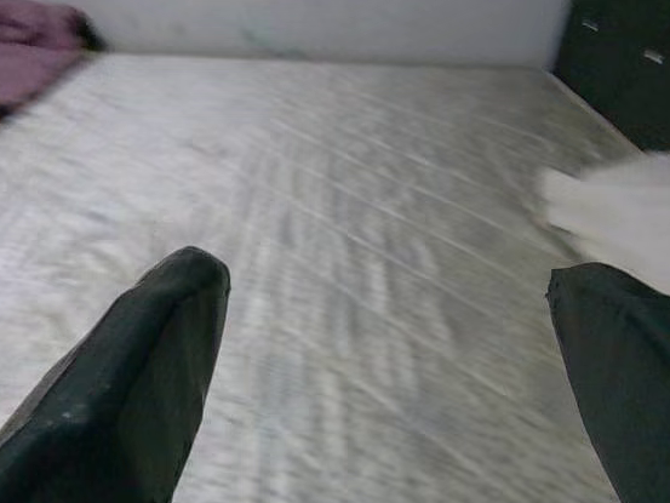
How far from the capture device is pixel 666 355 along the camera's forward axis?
0.221 ft

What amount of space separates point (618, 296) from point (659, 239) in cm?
58.7

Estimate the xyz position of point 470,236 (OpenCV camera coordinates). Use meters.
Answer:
(0.209, -0.022, 0.749)

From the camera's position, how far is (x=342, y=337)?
0.57m

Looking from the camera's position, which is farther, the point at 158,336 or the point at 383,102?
the point at 383,102

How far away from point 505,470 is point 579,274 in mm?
424

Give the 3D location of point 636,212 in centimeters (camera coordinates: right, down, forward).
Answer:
(38.2, -4.9, 61.0)

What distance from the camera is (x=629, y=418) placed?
7.6cm

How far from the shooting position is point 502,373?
21.40 inches

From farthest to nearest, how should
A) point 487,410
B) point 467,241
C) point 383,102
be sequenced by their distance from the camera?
point 383,102, point 467,241, point 487,410

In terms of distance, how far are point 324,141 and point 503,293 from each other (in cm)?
49.7

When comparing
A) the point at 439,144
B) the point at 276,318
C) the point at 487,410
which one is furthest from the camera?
the point at 439,144

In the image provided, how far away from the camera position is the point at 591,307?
8.7 cm

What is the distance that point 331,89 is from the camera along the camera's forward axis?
1.22m

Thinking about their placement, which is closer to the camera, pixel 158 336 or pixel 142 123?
pixel 158 336

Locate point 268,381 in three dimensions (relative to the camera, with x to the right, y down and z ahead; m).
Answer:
(-0.070, 0.137, 0.523)

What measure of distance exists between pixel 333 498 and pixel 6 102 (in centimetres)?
103.0

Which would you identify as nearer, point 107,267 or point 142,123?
point 107,267

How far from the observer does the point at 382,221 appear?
77.2 cm

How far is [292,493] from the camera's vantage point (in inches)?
16.86

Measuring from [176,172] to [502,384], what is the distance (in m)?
0.63

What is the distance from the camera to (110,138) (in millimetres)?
958

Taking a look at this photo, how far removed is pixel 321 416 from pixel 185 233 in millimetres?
365
